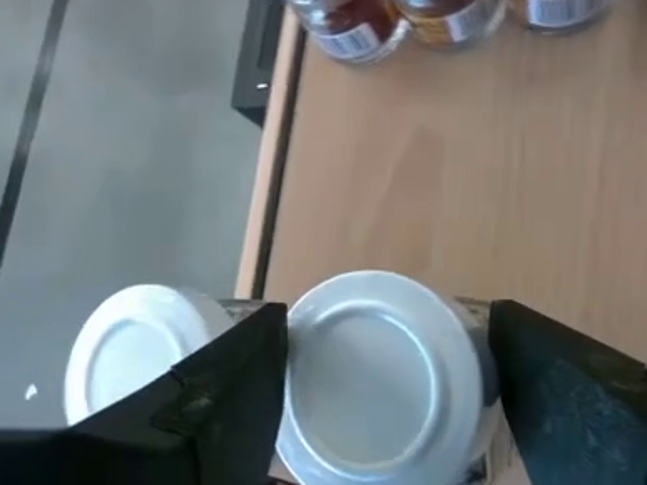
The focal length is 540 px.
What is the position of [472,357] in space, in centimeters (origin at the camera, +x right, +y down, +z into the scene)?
(2.5, 1.9, 9.0)

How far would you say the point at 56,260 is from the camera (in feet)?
5.234

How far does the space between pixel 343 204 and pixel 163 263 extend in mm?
1249

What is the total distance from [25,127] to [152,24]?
22.27 inches

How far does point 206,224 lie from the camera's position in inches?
53.84

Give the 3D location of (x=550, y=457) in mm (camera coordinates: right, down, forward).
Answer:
(35, 33, 83)

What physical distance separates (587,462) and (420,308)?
34mm

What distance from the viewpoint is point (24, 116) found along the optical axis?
5.906 ft

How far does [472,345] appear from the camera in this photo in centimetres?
9.1

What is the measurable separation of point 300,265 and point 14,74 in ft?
6.679

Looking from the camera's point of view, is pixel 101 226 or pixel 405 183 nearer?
pixel 405 183

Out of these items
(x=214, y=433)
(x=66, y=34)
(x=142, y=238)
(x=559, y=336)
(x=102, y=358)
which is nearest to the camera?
(x=214, y=433)

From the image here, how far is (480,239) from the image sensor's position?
20.2 centimetres

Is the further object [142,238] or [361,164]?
[142,238]

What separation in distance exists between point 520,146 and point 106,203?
151.5 centimetres

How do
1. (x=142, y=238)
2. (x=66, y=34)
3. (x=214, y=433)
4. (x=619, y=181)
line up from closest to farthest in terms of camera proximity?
1. (x=214, y=433)
2. (x=619, y=181)
3. (x=142, y=238)
4. (x=66, y=34)

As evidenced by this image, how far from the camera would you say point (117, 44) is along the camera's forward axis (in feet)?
5.491

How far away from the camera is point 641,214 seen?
18.0 centimetres

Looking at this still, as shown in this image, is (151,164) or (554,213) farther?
(151,164)

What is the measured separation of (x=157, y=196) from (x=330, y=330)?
4.732 feet

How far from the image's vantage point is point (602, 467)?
6.9 centimetres

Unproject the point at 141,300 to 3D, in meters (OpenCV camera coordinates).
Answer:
(-0.043, 0.014, 0.129)

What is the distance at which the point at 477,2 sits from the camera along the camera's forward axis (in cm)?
19.6
